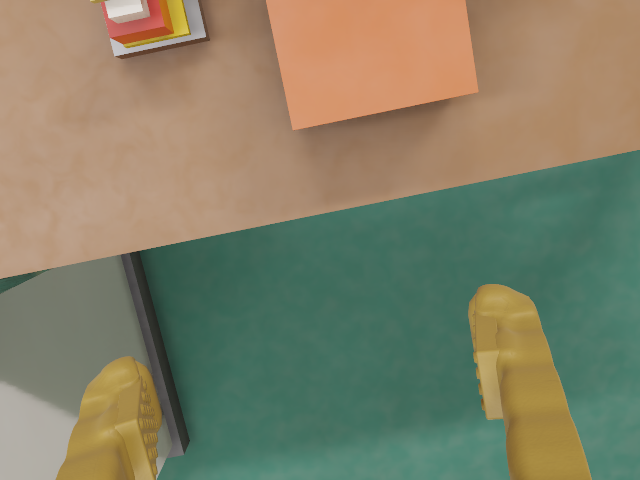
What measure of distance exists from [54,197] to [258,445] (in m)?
0.998

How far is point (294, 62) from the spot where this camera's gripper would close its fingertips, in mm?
294

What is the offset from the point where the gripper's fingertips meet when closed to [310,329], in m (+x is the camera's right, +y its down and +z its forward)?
(-0.020, 0.174, 1.114)

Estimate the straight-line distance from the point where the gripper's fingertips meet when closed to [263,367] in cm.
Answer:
116.9

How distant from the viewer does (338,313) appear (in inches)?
50.28

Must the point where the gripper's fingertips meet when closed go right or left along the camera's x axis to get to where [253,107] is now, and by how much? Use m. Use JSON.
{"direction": "left", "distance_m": 0.058}

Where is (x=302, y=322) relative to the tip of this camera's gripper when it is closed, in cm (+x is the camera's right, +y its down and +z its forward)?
(-3.9, 15.7, 111.1)

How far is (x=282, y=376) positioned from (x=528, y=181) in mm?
725

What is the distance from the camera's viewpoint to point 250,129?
49.4 centimetres

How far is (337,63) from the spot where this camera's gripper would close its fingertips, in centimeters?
29.4

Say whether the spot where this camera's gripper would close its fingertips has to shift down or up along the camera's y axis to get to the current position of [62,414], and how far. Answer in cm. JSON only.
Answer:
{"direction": "down", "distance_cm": 23.2}

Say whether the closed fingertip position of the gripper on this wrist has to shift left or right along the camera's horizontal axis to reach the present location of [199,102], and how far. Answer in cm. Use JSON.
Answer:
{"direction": "left", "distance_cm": 10.6}

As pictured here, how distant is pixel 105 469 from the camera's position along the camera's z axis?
0.114m

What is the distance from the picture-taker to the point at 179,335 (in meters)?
1.283

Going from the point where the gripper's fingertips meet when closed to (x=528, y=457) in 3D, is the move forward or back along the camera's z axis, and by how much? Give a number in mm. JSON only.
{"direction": "back", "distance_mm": 80}

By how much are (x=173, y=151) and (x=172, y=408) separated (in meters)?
0.917

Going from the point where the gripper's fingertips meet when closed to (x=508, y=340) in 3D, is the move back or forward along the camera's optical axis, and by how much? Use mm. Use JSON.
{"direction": "back", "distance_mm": 38}

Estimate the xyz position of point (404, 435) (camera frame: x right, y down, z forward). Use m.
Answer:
(0.207, 0.478, 1.335)

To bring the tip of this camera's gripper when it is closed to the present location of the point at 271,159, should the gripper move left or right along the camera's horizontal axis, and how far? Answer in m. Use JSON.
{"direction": "left", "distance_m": 0.042}

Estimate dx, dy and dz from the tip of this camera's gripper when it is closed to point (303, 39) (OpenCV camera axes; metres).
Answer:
(-0.010, -0.186, 0.237)
